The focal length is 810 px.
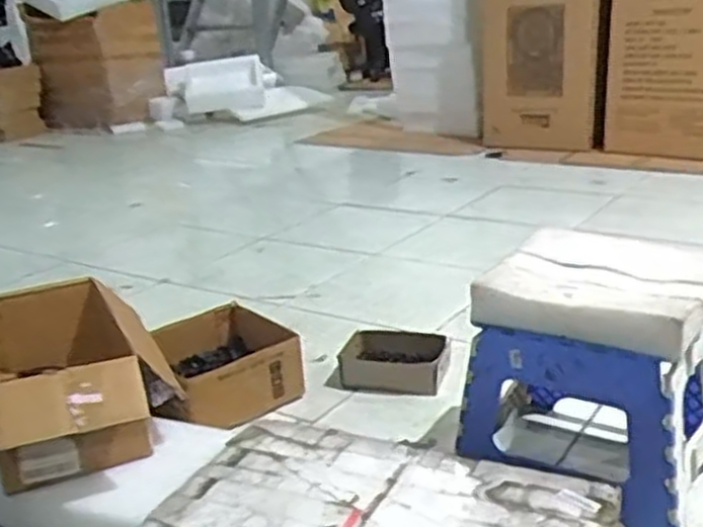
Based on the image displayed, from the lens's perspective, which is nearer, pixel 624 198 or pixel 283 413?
pixel 283 413

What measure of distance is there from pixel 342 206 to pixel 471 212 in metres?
0.458

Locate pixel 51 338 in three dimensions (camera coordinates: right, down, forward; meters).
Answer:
(-0.521, 0.130, 1.407)

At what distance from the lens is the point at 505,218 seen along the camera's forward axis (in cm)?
244.1

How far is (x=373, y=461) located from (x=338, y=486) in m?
0.072

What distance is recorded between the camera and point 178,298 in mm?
2010

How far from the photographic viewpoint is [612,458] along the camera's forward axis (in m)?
1.192

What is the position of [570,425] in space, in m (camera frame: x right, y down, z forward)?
(0.355, 0.263, 1.309)

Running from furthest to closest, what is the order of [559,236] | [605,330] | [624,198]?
[624,198]
[559,236]
[605,330]

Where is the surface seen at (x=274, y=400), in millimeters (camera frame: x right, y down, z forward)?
(-134, 237, 1405)

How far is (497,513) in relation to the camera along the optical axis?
3.050 ft

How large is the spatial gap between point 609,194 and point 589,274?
162.2 cm

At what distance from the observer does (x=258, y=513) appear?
94.9 centimetres

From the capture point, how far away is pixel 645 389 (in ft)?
3.240

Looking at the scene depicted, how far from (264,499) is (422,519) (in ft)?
0.633

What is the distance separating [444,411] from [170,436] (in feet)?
1.510

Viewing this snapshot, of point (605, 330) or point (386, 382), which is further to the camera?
point (386, 382)

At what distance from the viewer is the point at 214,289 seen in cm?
204.9

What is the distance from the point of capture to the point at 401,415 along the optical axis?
1384 mm

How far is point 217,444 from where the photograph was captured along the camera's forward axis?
1.217 metres

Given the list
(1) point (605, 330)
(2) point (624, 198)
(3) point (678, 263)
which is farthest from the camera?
(2) point (624, 198)

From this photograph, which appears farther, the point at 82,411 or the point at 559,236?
the point at 559,236

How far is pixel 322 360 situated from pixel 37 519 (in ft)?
2.089
